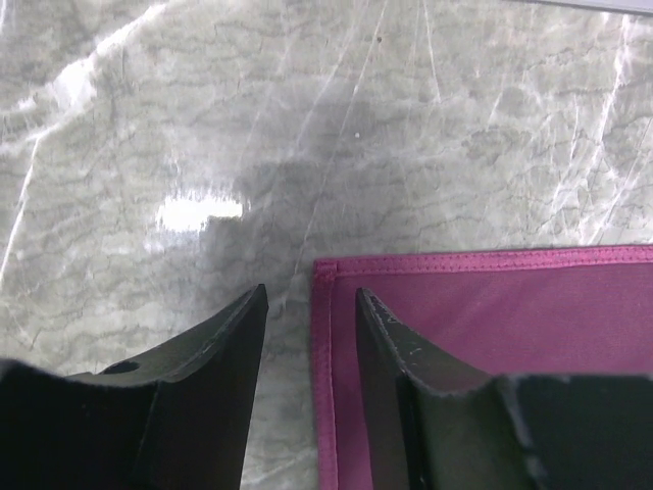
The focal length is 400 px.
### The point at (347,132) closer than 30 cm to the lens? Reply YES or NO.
YES.

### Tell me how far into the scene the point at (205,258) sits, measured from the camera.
14.9 cm.

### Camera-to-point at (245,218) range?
14.9 cm.

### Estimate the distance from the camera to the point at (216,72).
14.1 cm.

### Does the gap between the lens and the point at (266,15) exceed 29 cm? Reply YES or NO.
NO.

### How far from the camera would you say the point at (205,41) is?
13.9 cm.

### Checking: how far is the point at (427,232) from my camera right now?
15.9 cm.

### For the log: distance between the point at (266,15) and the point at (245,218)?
7.3 cm.

